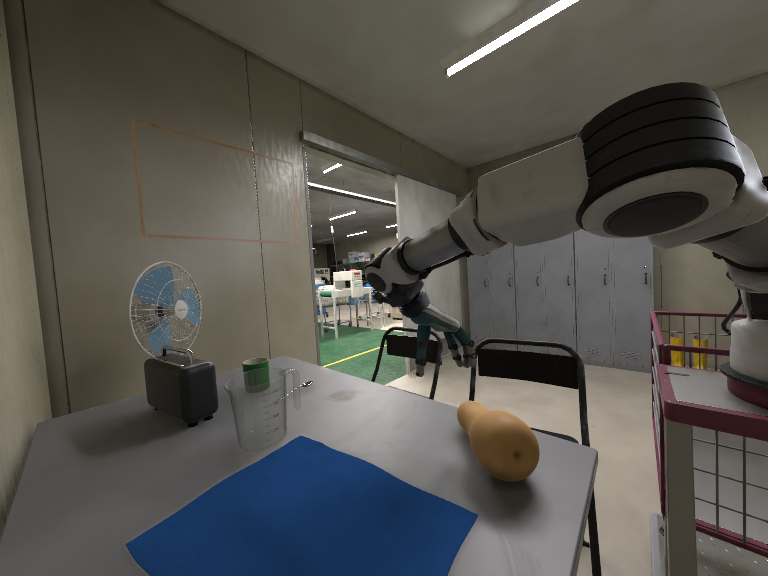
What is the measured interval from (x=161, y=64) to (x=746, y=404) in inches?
96.41

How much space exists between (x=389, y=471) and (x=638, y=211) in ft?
1.71

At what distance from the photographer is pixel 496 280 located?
3540 mm

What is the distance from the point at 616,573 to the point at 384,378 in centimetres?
211.7

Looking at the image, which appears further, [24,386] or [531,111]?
[531,111]

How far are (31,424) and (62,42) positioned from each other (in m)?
1.59

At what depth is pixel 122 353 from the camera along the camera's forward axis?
135.6cm

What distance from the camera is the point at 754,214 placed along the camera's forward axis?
0.765 feet

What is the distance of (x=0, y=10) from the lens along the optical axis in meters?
1.03

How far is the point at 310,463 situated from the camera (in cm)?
53.8

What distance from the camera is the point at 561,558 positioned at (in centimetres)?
33.8

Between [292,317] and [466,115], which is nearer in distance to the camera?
[292,317]

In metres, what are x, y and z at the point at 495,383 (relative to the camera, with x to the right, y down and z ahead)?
(1.053, 0.902, 2.629)

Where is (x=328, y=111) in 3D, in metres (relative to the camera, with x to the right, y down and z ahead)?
(-0.457, -1.452, 2.289)

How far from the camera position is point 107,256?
52.05 inches

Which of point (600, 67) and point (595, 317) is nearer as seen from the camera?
point (600, 67)

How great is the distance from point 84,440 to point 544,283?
360.6 cm

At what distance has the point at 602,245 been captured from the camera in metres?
2.81

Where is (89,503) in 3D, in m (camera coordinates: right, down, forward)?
(-0.500, 0.366, 0.472)

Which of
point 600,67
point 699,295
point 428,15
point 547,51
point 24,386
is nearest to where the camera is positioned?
point 24,386

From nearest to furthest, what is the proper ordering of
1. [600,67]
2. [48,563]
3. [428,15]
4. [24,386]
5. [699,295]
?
[48,563], [24,386], [428,15], [600,67], [699,295]

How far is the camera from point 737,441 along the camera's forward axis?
0.85 meters

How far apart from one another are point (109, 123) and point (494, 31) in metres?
2.22
